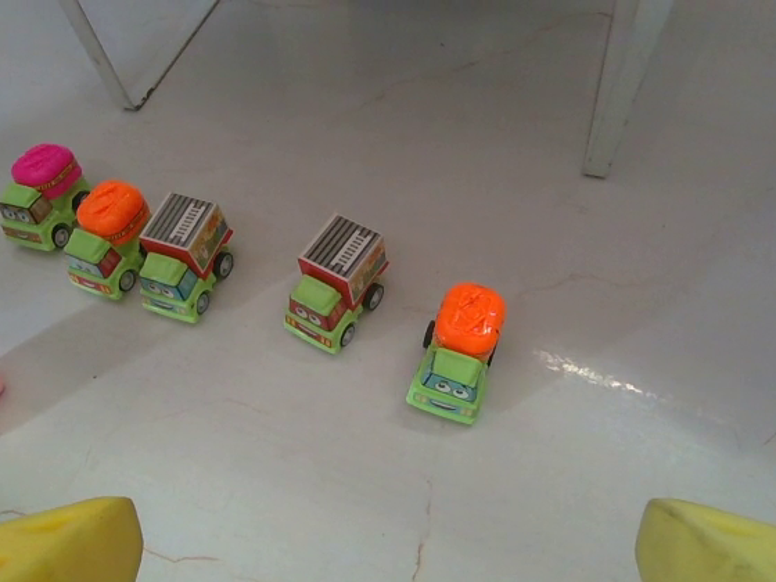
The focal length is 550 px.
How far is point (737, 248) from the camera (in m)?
0.259
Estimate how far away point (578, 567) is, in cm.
19.8
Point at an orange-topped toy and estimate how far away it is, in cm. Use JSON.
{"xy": [448, 388], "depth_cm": 21.1}
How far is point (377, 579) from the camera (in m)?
0.201
